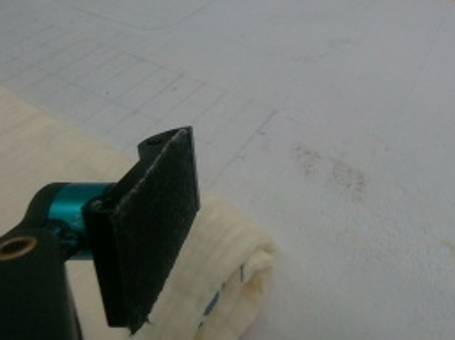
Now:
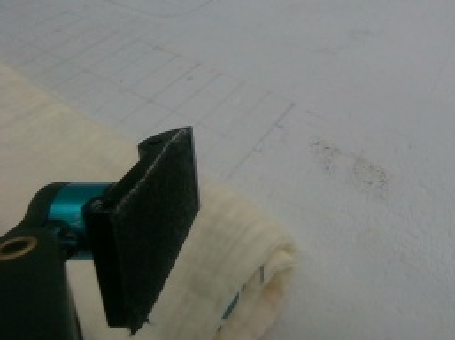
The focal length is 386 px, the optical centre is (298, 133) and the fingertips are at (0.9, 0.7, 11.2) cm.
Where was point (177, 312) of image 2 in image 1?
[161, 310]
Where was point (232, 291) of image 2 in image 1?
[213, 289]
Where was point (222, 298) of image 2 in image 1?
[203, 296]
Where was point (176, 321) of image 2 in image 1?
[159, 319]
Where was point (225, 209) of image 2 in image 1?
[208, 213]
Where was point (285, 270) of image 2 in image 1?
[265, 269]
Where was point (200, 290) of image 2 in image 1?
[183, 288]
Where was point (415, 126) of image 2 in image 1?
[393, 130]
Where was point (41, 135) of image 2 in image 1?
[28, 147]
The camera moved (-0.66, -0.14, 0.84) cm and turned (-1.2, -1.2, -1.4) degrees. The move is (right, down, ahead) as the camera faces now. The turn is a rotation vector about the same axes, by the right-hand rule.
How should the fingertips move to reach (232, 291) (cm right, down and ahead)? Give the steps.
Match in image 1: (213, 289)
Lens distortion: small
With the camera's turn undone = (213, 289) rotated by (1.2, 1.2, 1.4) degrees = (218, 277)
Disparity in x = 218 - 232 = -14 px
Pixels from centre = 218 - 298 = -80 px
Depth = (focal length * move right - pixels from centre * move ahead) / disparity = (386 * (-0.66) - (-80) * 0.84) / (-14) = (-254.76 - (-67.2)) / (-14) = -187.56 / (-14) = 13.4 cm
Right of the camera = (x - centre x) * depth / focal length = (232 - 298) * 13.4 / 386 = -2.3 cm
Down from the camera = (y - centre y) * depth / focal length = (291 - 133) * 13.4 / 386 = 5.5 cm
From the fingertips = (right, down, depth) - fingertips = (-2.3, 5.5, 13.4) - (0.9, 0.7, 11.2) = (-3.2, 4.8, 2.2) cm
Is that point where the fingertips would close? no
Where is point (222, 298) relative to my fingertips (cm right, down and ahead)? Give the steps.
Match in image 1: (203, 296)
Lens distortion: small
With the camera's turn undone = (203, 296) rotated by (1.2, 1.2, 1.4) degrees = (209, 284)
Disparity in y = 284 - 298 = -14 px
Pixels from centre = 284 - 133 = 151 px
Depth = (focal length * move down - pixels from centre * move ahead) / disparity = (386 * (-0.14) - 151 * 0.84) / (-14) = (-54.04 - 126.84) / (-14) = -180.88 / (-14) = 12.9 cm
Right of the camera = (x - centre x) * depth / focal length = (222 - 298) * 12.9 / 386 = -2.5 cm
Down from the camera = (y - centre y) * depth / focal length = (298 - 133) * 12.9 / 386 = 5.5 cm
From the fingertips = (right, down, depth) - fingertips = (-2.5, 5.5, 12.9) - (0.9, 0.7, 11.2) = (-3.4, 4.8, 1.7) cm
Is that point where the fingertips would close? no
